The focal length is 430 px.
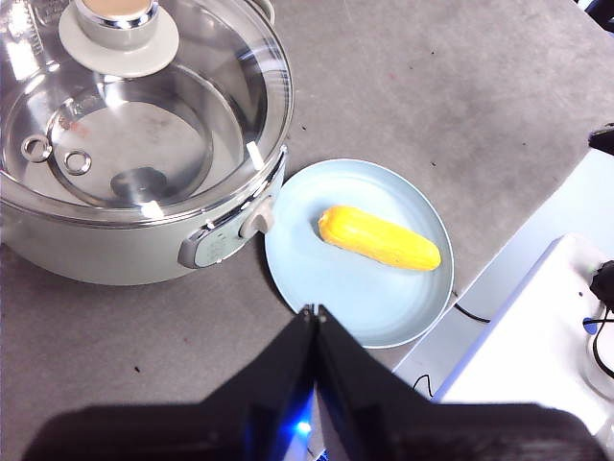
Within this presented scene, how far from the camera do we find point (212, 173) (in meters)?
0.393

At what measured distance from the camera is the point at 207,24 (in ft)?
1.196

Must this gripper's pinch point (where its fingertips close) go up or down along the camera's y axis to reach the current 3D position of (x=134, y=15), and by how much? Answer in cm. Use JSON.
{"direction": "up", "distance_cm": 15.1}

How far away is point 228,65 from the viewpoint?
37.9 centimetres

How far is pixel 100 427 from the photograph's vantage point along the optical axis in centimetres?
5.3

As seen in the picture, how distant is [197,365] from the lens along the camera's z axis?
1.211 ft

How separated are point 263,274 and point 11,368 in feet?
0.691

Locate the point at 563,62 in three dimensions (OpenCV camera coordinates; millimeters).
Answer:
(388, -261, 680)

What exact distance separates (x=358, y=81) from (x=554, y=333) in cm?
37.7

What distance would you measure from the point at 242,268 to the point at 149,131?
15.3 cm

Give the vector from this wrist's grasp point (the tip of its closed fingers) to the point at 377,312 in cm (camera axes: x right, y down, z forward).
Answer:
(6.1, 5.2, 28.8)

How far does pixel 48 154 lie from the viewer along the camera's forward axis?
13.91 inches

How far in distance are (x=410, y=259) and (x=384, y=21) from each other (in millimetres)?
364

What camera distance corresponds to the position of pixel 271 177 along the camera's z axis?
12.75 inches

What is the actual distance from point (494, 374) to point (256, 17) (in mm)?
420

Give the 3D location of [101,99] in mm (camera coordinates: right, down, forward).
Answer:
(-188, -117, 388)

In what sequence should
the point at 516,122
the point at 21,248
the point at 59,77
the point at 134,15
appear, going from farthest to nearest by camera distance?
the point at 516,122 → the point at 59,77 → the point at 21,248 → the point at 134,15

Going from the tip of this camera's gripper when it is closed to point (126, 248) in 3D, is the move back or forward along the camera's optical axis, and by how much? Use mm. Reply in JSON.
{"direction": "forward", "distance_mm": 151}

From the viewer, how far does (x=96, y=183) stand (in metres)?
0.372

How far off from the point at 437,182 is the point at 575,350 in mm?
241

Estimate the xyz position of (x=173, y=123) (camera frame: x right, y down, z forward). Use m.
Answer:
(-0.133, -0.101, 0.411)

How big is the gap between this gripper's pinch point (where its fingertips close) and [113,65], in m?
0.222

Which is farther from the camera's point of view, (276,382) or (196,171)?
(196,171)

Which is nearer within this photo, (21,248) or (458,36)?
(21,248)

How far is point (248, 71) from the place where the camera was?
14.35 inches

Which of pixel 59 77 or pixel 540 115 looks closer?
pixel 59 77

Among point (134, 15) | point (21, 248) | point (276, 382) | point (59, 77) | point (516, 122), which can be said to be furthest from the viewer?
point (516, 122)
